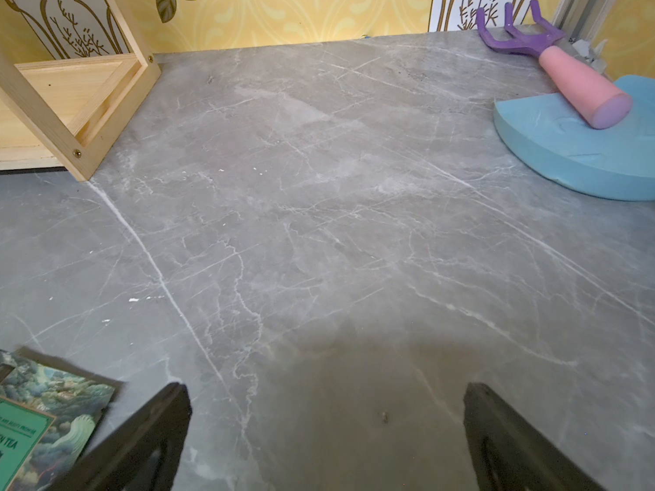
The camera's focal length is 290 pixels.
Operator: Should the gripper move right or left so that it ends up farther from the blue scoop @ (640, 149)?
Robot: left
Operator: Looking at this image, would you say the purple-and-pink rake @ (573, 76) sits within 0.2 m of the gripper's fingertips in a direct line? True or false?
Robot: false
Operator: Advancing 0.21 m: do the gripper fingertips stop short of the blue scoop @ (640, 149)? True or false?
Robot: false
